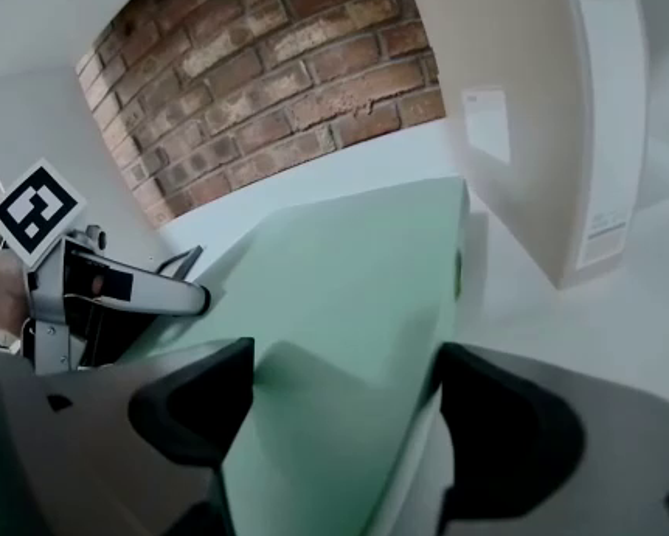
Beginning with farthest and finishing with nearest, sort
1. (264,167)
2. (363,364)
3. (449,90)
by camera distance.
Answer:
1. (264,167)
2. (449,90)
3. (363,364)

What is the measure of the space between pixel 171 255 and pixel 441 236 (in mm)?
572

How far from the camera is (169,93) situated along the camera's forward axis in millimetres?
334

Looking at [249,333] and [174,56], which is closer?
[249,333]

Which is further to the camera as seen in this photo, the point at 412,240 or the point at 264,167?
the point at 264,167

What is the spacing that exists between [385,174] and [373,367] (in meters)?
0.305

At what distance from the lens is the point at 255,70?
30.6cm

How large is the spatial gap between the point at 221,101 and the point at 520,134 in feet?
1.525

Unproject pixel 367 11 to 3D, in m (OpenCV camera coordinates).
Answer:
(0.046, -0.388, 0.229)

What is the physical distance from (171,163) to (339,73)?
409 millimetres

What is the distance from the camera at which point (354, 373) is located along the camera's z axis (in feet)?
0.280

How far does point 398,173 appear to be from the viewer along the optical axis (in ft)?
1.052

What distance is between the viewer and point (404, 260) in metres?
0.106

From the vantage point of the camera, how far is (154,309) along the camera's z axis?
0.145 meters

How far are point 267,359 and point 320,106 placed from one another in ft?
1.284

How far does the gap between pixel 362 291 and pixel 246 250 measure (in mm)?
96

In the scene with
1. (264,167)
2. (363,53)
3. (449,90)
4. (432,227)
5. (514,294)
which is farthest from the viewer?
(264,167)

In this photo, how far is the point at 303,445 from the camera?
0.076 m

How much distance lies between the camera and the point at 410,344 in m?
0.084

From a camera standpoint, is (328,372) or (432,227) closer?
(328,372)

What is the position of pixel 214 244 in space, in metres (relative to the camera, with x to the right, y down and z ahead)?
(-0.240, -0.041, 0.443)

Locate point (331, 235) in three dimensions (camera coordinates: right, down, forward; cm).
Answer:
(-0.2, -1.9, 13.4)

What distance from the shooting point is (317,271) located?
0.122 meters
